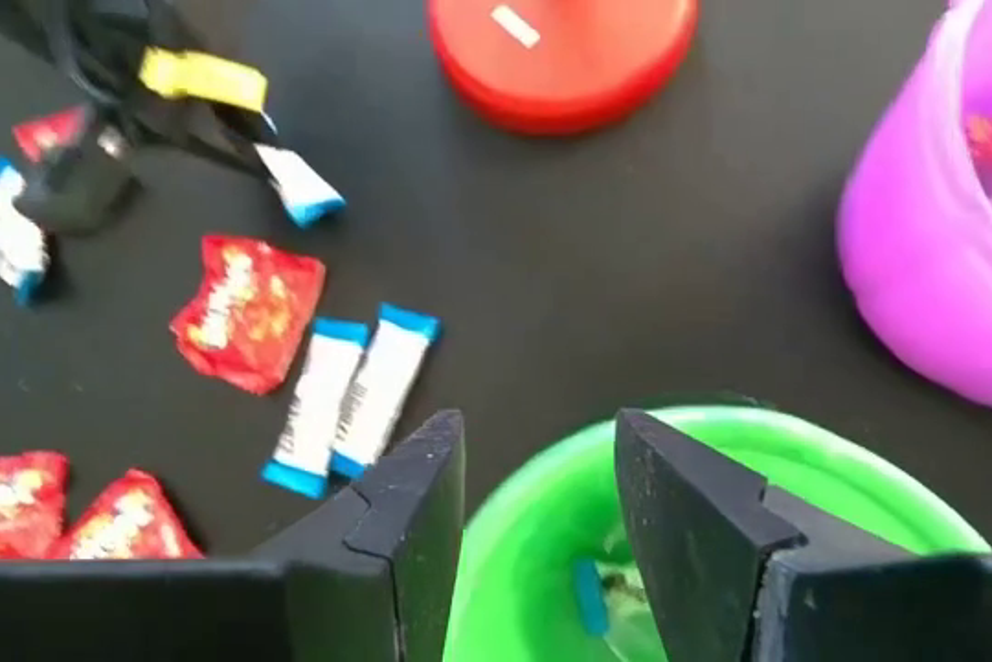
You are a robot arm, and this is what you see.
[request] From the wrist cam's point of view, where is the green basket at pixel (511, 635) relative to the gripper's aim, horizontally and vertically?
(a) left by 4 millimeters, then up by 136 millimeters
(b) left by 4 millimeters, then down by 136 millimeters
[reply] (b) left by 4 millimeters, then down by 136 millimeters
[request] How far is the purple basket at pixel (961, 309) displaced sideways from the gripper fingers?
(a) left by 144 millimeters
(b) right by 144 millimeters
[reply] (b) right by 144 millimeters
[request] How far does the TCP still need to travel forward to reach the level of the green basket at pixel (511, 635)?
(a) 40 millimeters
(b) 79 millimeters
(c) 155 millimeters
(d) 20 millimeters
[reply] (b) 79 millimeters
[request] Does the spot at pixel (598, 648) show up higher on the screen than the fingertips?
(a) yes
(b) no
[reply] (b) no
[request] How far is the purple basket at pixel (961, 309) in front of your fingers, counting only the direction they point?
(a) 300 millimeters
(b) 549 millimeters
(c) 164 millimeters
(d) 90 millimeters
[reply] (d) 90 millimeters
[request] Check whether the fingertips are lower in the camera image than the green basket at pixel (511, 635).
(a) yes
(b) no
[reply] (b) no
